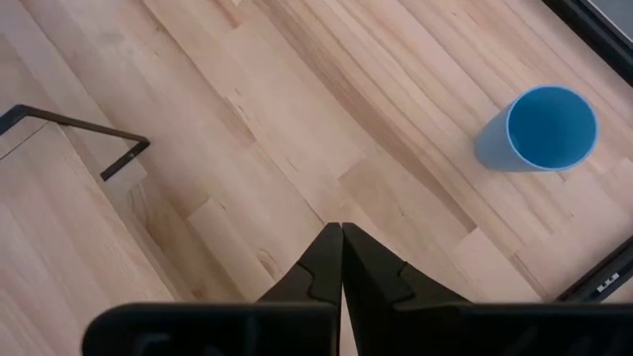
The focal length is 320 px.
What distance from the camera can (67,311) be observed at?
260mm

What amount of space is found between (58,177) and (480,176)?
438 mm

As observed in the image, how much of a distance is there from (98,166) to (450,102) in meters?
0.469

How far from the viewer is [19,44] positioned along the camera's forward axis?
1.505ft

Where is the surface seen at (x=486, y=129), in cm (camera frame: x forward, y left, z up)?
(36.0, -19.4, 5.9)

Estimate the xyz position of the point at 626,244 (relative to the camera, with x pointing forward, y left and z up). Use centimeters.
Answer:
(36.6, -36.0, -7.4)

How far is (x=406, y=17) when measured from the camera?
0.418 metres

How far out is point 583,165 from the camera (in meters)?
0.382

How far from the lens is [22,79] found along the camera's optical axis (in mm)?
452

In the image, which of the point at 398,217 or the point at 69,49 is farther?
the point at 69,49

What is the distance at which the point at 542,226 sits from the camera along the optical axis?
0.379 metres

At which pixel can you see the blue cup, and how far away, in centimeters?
(544,129), 34.6 centimeters

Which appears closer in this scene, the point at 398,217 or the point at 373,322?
the point at 373,322

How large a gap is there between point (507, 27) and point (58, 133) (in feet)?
1.681

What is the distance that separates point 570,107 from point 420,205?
6.91 inches

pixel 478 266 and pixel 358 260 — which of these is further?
pixel 478 266

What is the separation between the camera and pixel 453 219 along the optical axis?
38.7 centimetres

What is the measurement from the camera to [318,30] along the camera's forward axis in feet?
1.394
